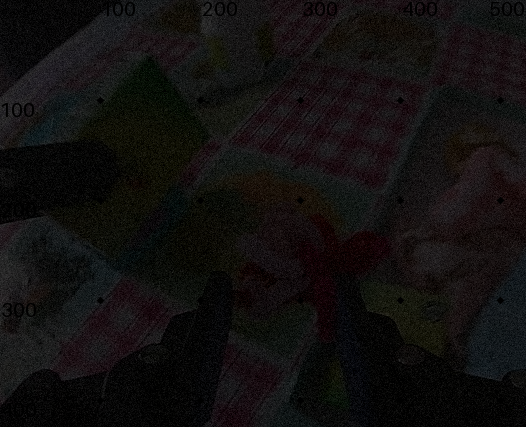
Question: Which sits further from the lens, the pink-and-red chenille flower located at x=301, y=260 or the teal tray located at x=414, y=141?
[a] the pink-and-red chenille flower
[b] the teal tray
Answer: b

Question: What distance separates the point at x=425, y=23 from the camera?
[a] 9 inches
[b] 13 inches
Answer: b

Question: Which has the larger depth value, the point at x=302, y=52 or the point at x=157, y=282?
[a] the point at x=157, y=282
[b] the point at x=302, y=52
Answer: b

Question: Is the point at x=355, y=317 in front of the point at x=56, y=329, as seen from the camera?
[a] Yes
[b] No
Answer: a

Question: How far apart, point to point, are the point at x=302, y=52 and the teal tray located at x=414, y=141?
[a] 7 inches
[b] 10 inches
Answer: a

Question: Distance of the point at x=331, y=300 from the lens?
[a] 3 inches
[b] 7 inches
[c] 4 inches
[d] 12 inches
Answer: c

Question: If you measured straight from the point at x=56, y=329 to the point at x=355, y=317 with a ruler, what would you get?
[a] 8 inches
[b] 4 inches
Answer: a

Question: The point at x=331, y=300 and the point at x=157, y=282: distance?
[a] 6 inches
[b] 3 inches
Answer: a

